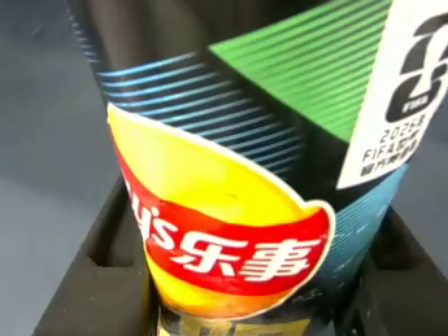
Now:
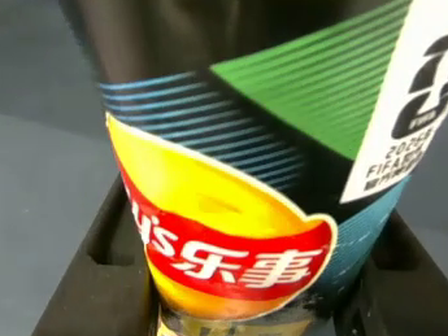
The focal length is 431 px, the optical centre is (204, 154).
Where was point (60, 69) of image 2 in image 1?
[37, 117]
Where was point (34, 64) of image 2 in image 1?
[12, 111]
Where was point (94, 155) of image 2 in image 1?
[58, 209]
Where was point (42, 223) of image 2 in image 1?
out of view
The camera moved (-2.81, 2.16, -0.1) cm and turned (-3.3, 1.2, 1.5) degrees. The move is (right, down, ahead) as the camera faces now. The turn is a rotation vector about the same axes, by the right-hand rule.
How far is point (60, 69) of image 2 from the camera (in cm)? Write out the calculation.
Same point in image 1: (37, 117)
Lens distortion: small
With the camera's turn undone = (37, 117) rotated by (3.3, -1.2, -1.5) degrees = (24, 96)
Shift in x = 24 − 60 = -36 px
Pixels from centre = 24 − 204 = -180 px
Depth = (focal length × move right − pixels from centre × move ahead) ÷ shift = (431 × (-2.81) − (-180) × (-0.1)) ÷ (-36) = (-1211.11 − 18) ÷ (-36) = -1229.11 ÷ (-36) = 34.1 cm
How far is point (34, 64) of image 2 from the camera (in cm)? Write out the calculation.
Same point in image 1: (12, 111)
Lens distortion: small
With the camera's turn undone = (12, 111) rotated by (3.3, -1.2, -1.5) degrees = (-2, 90)
Shift in x = -2 − 34 = -36 px
Pixels from centre = -2 − 204 = -206 px
Depth = (focal length × move right − pixels from centre × move ahead) ÷ shift = (431 × (-2.81) − (-206) × (-0.1)) ÷ (-36) = (-1211.11 − 20.6) ÷ (-36) = -1231.71 ÷ (-36) = 34.2 cm
